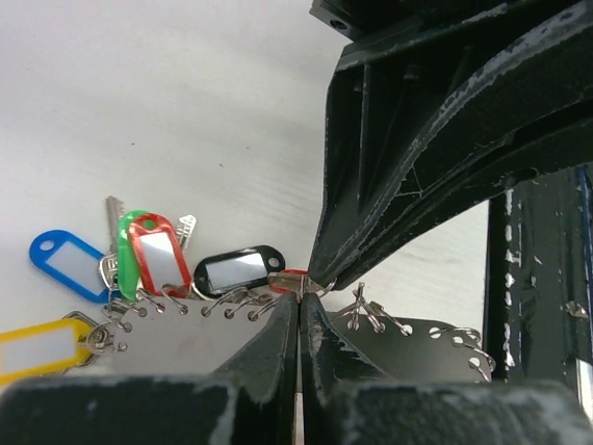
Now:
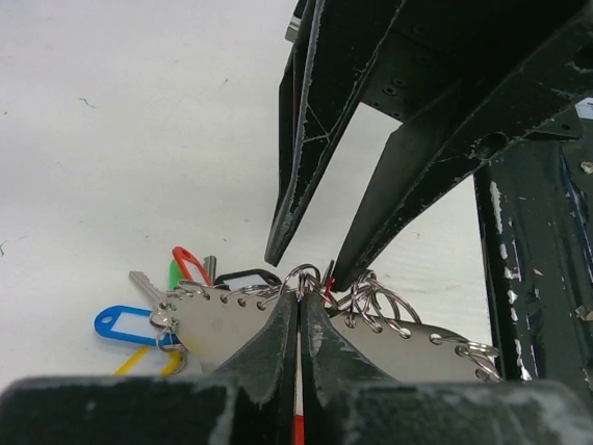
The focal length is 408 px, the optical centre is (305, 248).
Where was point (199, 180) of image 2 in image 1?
[200, 93]
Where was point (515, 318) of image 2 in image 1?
[509, 302]
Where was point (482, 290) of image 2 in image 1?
[481, 268]
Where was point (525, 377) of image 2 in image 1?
[509, 363]
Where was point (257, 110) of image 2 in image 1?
[275, 29]
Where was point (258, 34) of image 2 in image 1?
out of view
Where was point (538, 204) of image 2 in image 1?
[549, 191]
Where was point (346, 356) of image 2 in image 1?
on the gripper
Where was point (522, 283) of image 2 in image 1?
[521, 268]
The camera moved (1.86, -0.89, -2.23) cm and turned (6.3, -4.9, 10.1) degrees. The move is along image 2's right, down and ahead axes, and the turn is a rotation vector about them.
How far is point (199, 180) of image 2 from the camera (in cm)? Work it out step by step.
In image 1: (200, 93)
Lens distortion: small
Corrected for the turn = (200, 93) rotated by (-6.3, 4.9, -10.1) degrees = (219, 161)
Parallax in x = 219 - 199 = 20 px
Pixels from centre = 219 - 305 = -86 px
Depth = (focal length × move right - pixels from centre × move ahead) / parallax = (408 × 1.86 - (-86) × (-2.23)) / 20 = (758.88 - 191.78) / 20 = 567.1 / 20 = 28.4 cm
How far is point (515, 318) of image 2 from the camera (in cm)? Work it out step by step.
In image 1: (509, 302)
Lens distortion: small
Corrected for the turn = (509, 302) rotated by (-6.3, 4.9, -10.1) degrees = (569, 310)
Parallax in x = 569 - 515 = 54 px
Pixels from centre = 569 - 305 = 264 px
Depth = (focal length × move right - pixels from centre × move ahead) / parallax = (408 × 1.86 - 264 × (-2.23)) / 54 = (758.88 - (-588.72)) / 54 = 1347.6 / 54 = 25.0 cm
